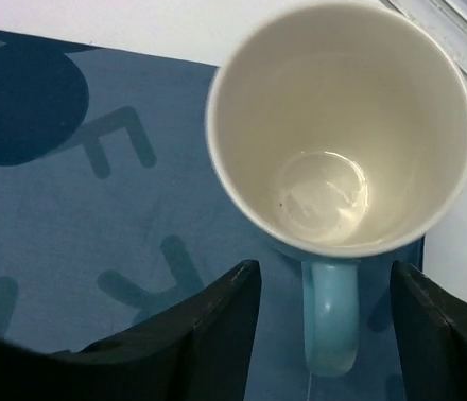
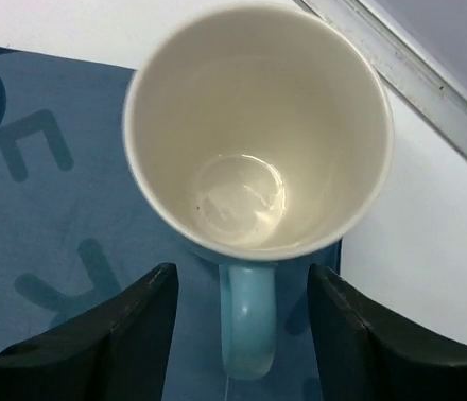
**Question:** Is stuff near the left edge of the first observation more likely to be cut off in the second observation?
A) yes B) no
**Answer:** A

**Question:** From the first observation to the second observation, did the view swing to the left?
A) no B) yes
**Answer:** A

